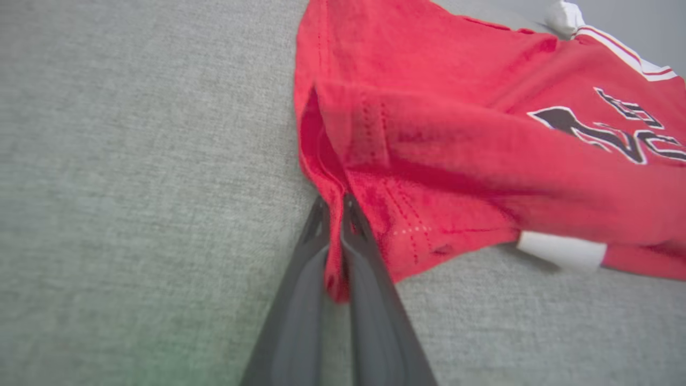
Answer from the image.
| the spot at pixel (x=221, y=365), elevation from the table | 0.0 centimetres |
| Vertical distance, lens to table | 9.5 centimetres |
